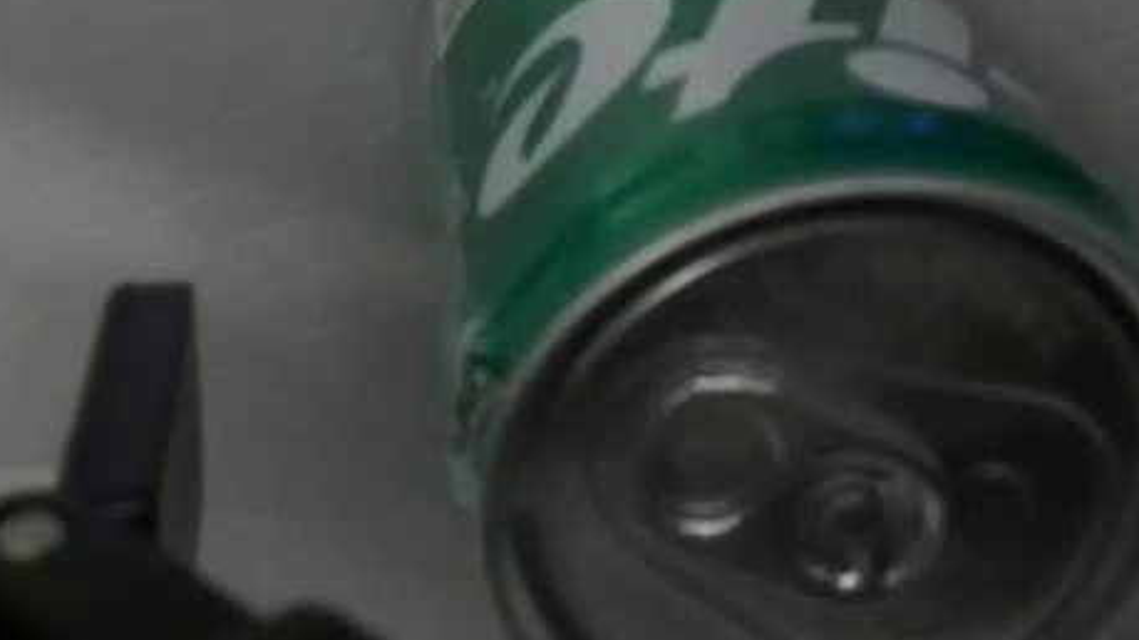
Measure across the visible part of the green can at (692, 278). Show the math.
Actual span ≈ 4.9 cm
Opposite edges: (451, 294), (1137, 250)
Span in the image = √((1137 - 451)² + (294 - 250)²) = 687 px
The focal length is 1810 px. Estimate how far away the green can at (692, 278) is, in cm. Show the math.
Depth = focal length · actual span / span in the image = 1810 · 4.9 / 687 = 12.9 cm
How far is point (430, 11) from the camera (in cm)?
20.7
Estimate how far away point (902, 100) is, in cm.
12.9
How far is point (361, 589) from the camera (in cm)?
26.0
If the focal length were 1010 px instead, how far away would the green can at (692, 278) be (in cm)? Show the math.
Depth = focal length · actual span / span in the image = 1010 · 4.9 / 687 = 7.2 cm
